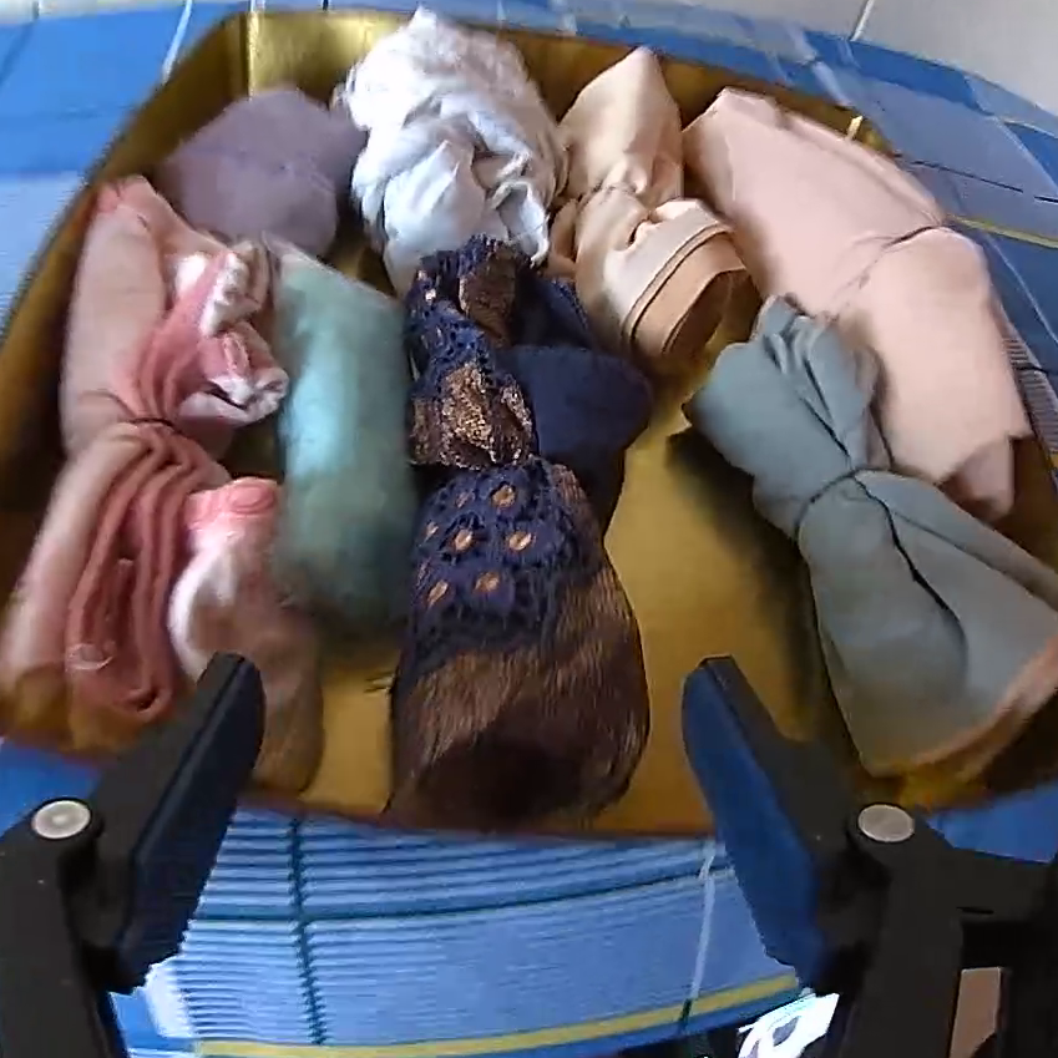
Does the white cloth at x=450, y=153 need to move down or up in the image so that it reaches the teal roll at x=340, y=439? Down
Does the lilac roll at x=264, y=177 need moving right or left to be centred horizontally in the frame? Right
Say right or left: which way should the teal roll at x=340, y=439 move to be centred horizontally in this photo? Right
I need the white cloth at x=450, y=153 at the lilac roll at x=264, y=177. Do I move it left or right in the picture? Left
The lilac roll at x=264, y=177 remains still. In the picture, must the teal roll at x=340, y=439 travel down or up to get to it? Up
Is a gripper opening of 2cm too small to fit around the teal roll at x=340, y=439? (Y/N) Y
